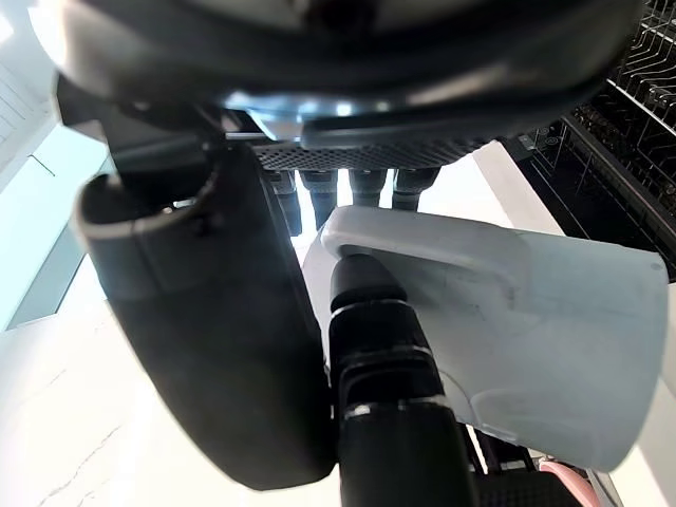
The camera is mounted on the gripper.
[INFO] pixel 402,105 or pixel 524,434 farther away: Pixel 524,434
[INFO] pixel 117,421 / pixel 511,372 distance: 1114 mm
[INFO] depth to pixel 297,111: 50 mm
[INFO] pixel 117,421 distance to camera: 874 mm
